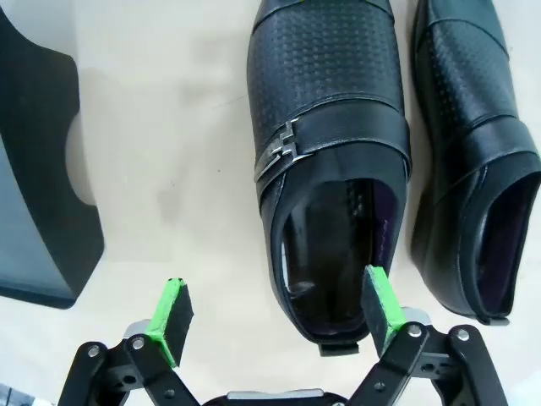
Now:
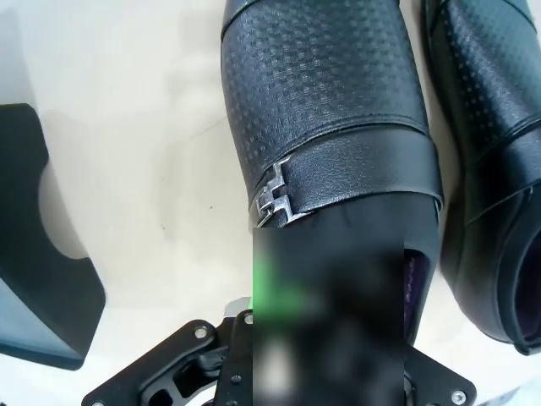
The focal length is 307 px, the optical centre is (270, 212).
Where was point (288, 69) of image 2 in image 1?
[304, 58]
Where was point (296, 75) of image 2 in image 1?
[310, 63]
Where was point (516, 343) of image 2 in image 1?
[478, 315]
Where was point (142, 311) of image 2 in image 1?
[136, 266]
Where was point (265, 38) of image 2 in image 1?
[290, 35]
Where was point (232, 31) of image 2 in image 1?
[263, 26]
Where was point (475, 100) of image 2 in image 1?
[446, 100]
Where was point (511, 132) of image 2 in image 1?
[472, 124]
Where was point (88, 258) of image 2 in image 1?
[95, 206]
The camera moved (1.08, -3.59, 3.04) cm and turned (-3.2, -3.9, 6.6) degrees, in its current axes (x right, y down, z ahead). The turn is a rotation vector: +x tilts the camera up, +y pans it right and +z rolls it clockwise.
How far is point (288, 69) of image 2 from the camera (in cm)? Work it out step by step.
Same point in image 1: (304, 58)
Lens distortion: too large to triangulate
Depth ≈ 11.2 cm
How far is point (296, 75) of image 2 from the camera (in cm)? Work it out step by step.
Same point in image 1: (310, 63)
Lens distortion: too large to triangulate
Depth ≈ 11.0 cm
